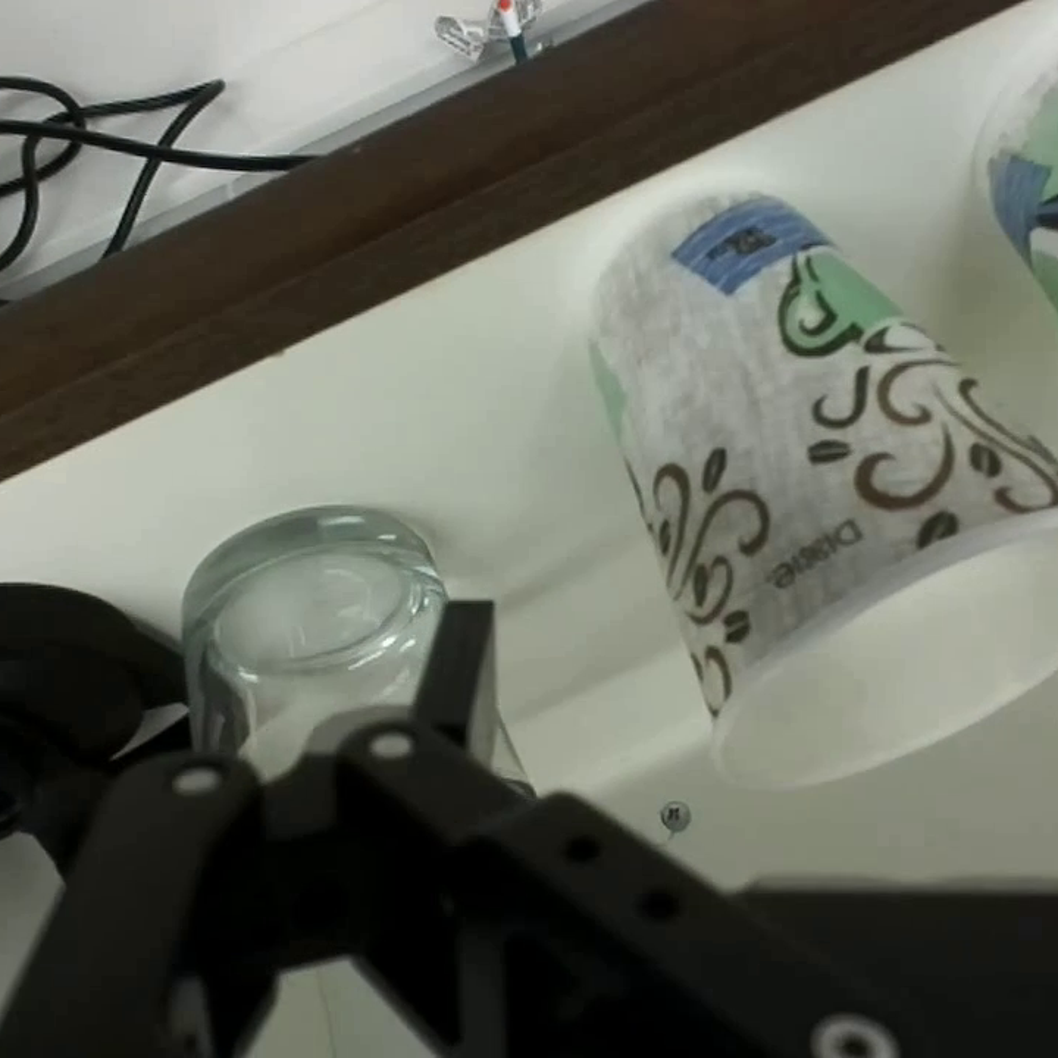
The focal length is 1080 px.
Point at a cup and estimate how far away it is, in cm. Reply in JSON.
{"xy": [895, 553], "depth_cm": 17.2}
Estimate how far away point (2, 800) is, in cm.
25.8
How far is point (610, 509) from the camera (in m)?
0.320
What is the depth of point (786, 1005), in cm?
7.2
